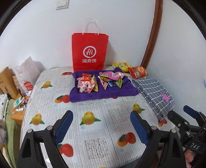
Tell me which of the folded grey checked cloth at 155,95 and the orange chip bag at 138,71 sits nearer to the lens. The folded grey checked cloth
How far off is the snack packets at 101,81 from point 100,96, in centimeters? 11.8 cm
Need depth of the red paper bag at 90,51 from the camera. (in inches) 18.2 in
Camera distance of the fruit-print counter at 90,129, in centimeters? 27.7 cm
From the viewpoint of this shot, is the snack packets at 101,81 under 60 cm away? Yes
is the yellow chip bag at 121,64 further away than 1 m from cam No
